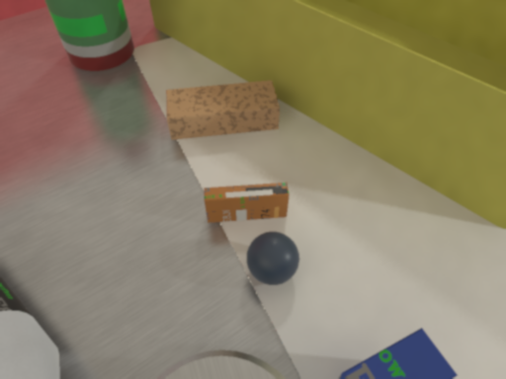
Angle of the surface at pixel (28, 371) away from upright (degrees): 32
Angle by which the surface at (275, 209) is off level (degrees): 90
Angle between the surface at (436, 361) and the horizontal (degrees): 0
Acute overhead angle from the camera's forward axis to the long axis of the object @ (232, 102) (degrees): 82
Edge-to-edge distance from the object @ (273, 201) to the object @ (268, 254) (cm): 2.3
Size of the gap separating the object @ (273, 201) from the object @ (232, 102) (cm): 7.3
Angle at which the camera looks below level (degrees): 52
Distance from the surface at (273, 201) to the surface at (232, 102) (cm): 10.0
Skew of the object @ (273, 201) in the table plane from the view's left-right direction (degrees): 5
